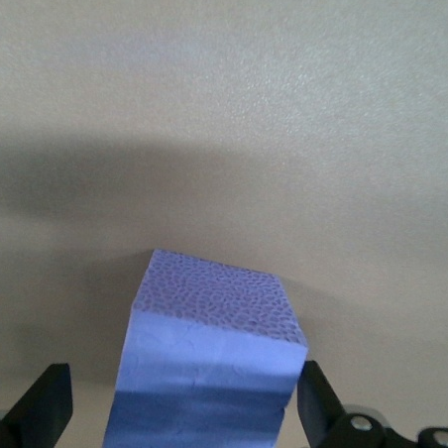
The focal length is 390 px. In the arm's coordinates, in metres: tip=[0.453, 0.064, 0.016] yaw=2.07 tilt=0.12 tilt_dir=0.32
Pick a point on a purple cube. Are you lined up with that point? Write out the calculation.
Purple cube: pixel (208, 375)
Going straight down, the gripper lands at: (185, 367)
Offset right in the picture ≈ 0.011 m
Offset up in the picture ≈ 0.022 m (measured in the arm's xy plane; from this camera angle, the point appears below the landing spot)
Picture right, in the arm's axes = (cos(yaw), sin(yaw)) = (cos(2.07), sin(2.07)) = (-0.479, 0.878)
Picture up, in the arm's axes = (-sin(yaw), cos(yaw)) = (-0.878, -0.479)
Move = offset right × picture right + offset up × picture up = 0.011 × (-0.479, 0.878) + 0.022 × (-0.878, -0.479) = (-0.025, -0.001) m
Target = tip + move = (0.453, 0.064) + (-0.025, -0.001) = (0.428, 0.063) m
Length of the move = √((-0.025)² + (-0.001)²) = 0.025 m
Lined up (within 0.02 m)? 0.025 ≥ 0.02, so no
